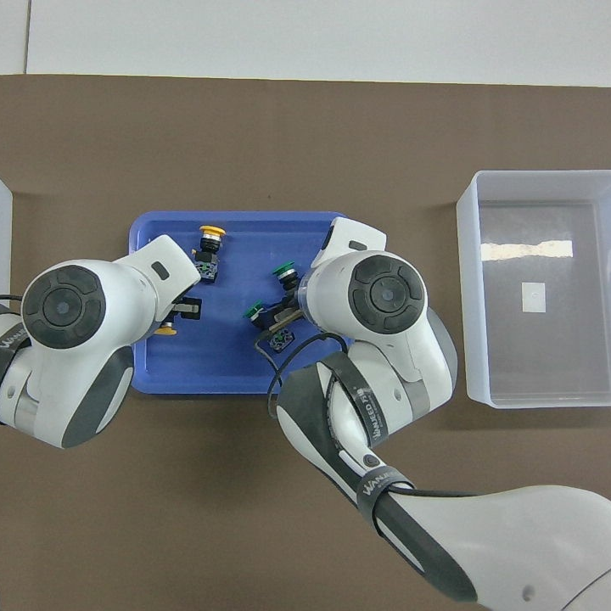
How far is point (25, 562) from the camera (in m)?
0.82
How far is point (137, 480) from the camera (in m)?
0.85
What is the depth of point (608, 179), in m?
0.87
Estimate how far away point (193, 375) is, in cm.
85.6
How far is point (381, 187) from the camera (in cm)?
90.3
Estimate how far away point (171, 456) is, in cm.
85.0
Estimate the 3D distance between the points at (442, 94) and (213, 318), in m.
0.51
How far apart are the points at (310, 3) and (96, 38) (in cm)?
35.4
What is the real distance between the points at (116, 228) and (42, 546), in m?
0.47
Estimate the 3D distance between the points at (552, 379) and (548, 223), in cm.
23.9
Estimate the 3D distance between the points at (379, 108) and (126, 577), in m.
0.80
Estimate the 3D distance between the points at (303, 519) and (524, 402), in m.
0.37
